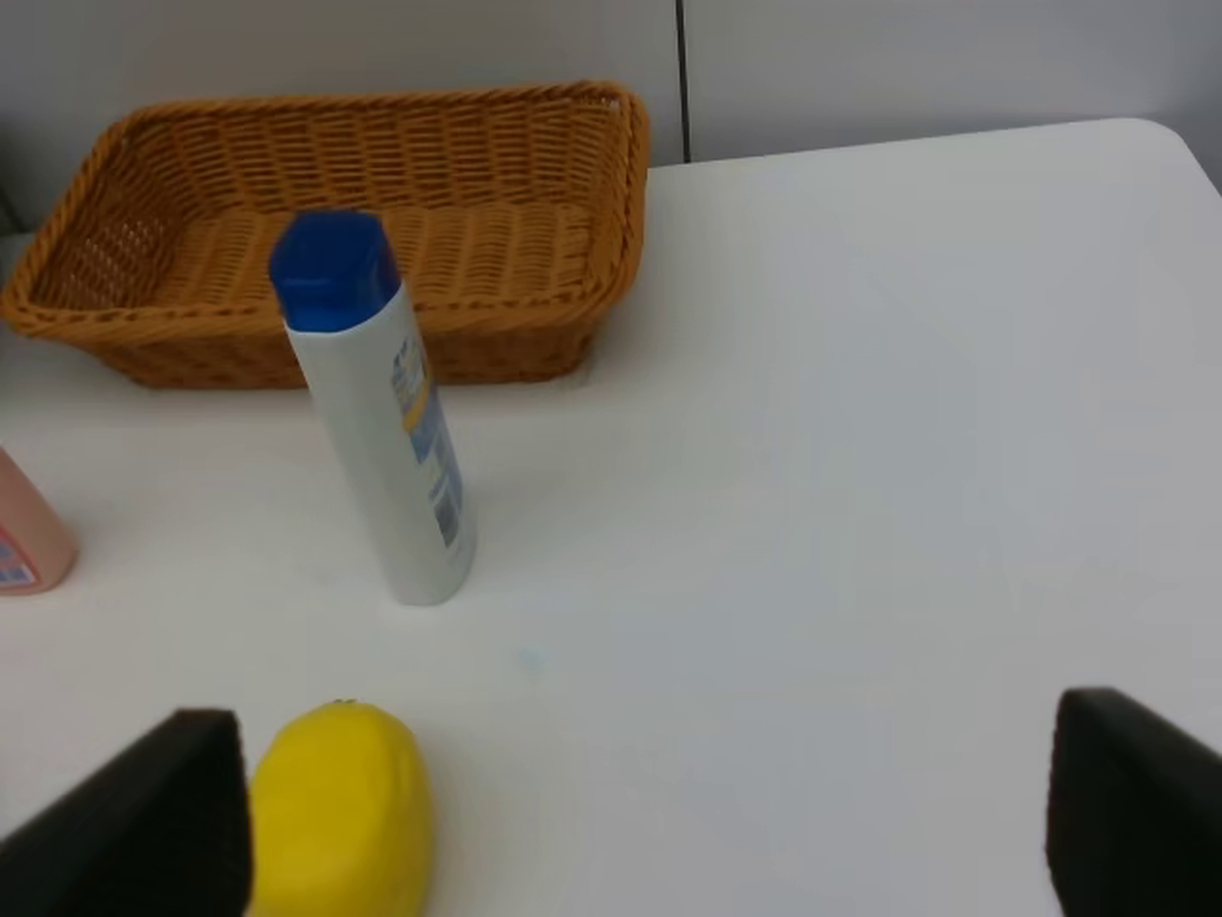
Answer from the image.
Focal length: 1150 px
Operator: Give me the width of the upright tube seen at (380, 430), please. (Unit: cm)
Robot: approx. 4.1 centimetres
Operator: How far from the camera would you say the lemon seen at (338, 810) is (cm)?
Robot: approx. 35.7 centimetres
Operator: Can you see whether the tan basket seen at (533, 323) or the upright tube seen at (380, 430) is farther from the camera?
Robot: the tan basket
